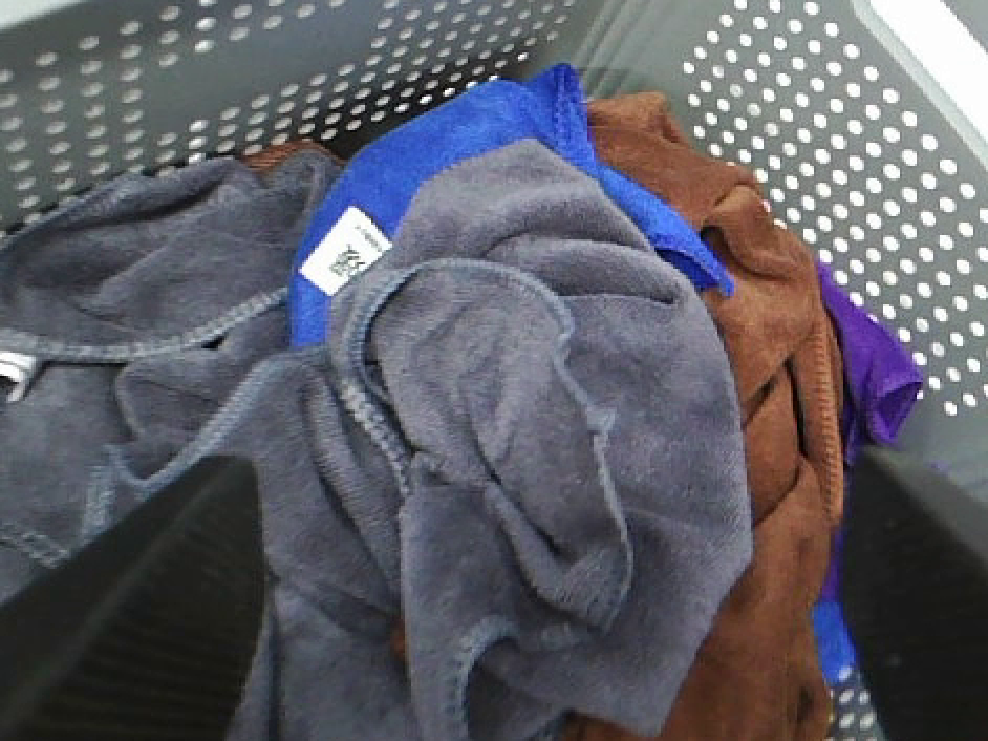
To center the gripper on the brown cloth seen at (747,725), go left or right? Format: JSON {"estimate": "right"}
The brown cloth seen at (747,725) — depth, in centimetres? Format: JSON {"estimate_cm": 28.0}
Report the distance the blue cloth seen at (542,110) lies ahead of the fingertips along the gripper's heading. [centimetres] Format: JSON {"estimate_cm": 24.8}
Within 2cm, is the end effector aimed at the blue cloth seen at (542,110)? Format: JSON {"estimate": true}
